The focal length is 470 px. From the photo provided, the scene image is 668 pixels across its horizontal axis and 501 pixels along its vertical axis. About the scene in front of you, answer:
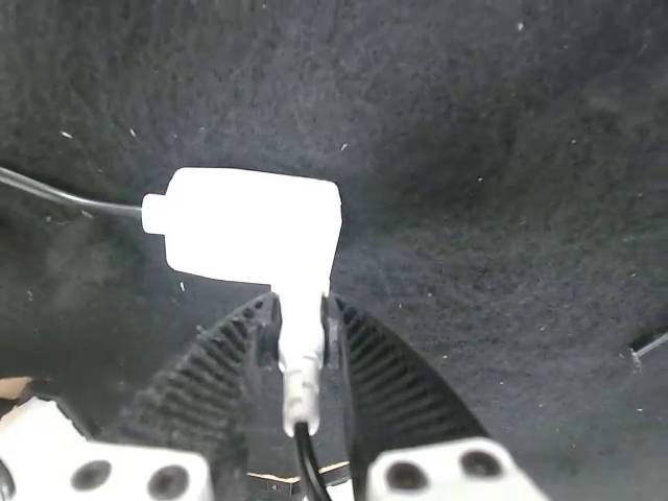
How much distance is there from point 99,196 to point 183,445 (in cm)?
9.4

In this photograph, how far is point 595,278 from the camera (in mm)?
164

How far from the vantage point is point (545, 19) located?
0.112m

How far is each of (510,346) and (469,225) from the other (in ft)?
0.214

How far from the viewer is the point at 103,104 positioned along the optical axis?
12.7cm

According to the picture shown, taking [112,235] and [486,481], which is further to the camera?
[112,235]

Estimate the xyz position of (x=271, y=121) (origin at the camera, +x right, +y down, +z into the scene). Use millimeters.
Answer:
(-15, -33, 129)

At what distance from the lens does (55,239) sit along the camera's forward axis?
0.157m

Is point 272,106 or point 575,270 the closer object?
point 272,106

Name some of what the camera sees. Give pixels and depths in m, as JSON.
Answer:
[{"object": "white socket block", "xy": [251, 224], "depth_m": 0.137}, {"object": "white two-prong plug", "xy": [303, 351], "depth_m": 0.120}]

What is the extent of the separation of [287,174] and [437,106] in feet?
0.150

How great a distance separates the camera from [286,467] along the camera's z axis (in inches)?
10.08

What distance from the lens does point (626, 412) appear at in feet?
0.712

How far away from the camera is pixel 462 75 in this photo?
120 mm

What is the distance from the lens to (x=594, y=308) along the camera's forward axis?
0.569ft

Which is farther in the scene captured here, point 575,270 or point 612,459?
point 612,459

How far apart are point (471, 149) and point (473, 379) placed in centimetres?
11.1

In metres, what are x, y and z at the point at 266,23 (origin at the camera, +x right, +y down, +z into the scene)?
(-0.015, -0.052, 0.113)
